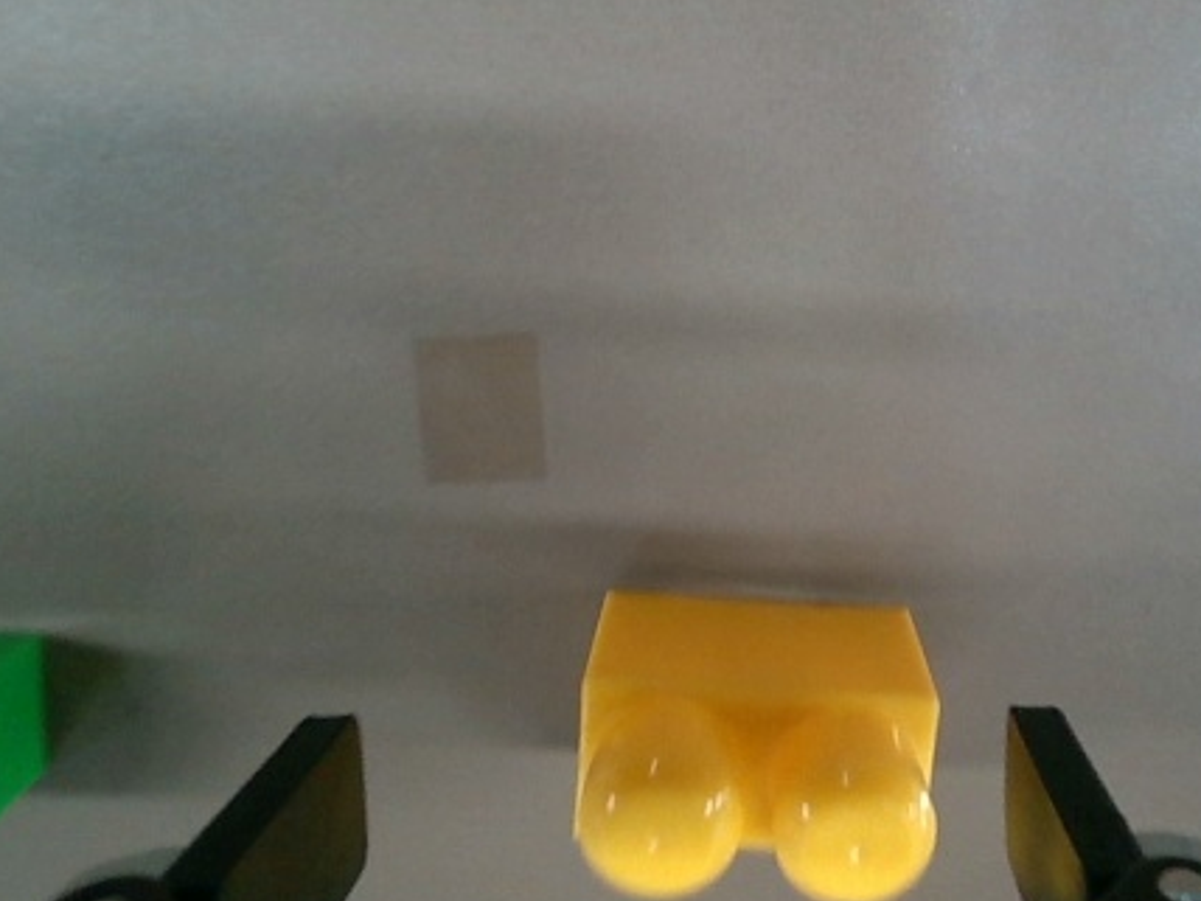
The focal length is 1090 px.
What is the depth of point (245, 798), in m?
0.125
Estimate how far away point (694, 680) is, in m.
0.193
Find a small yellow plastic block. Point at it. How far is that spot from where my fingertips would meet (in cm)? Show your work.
Where the fingertips would meet: pixel (689, 732), depth ~ 16.4 cm
Small yellow plastic block: pixel (745, 722), depth ~ 19.1 cm
Ahead = object depth - fingertip depth = 19.1 - 16.4 = 2.7 cm
Right of the fingertips ~ 0.8 cm
Down from the fingertips ~ 0.8 cm
Straight-line distance = sqrt(ahead**2 + right**2 + down**2) = sqrt(2.7**2 + 0.8**2 + 0.8**2) = 2.9 cm
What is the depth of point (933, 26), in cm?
20.4
